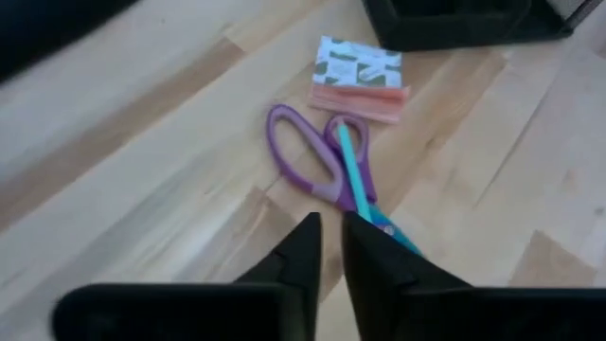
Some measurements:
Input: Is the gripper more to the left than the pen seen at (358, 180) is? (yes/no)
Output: yes
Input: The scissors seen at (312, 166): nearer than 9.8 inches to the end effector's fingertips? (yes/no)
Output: yes
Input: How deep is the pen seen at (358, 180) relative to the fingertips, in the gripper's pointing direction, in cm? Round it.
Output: 10 centimetres
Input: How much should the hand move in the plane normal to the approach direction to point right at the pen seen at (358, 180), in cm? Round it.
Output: right by 3 centimetres and down by 2 centimetres
